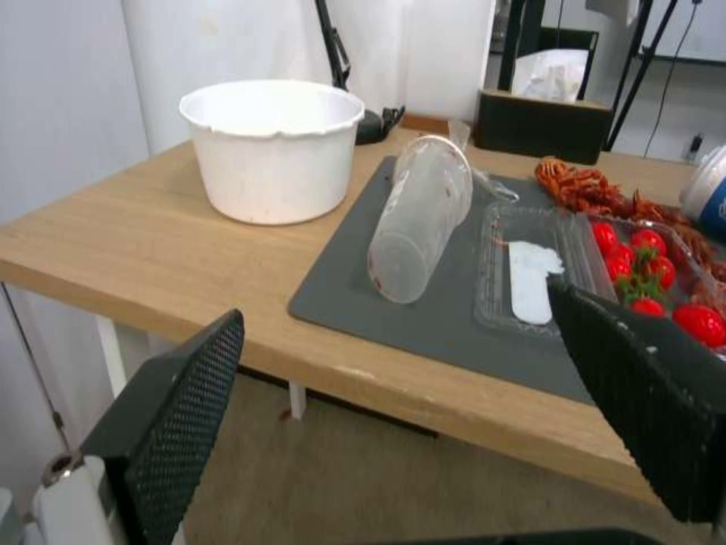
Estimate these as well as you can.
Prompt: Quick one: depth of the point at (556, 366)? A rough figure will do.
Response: 29 cm.

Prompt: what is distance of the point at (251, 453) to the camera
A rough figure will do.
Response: 112 cm.

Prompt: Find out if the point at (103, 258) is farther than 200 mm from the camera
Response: Yes.

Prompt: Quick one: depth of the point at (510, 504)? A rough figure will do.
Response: 105 cm.

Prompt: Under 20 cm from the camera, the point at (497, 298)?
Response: No.

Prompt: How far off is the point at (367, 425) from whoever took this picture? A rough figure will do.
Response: 122 cm.

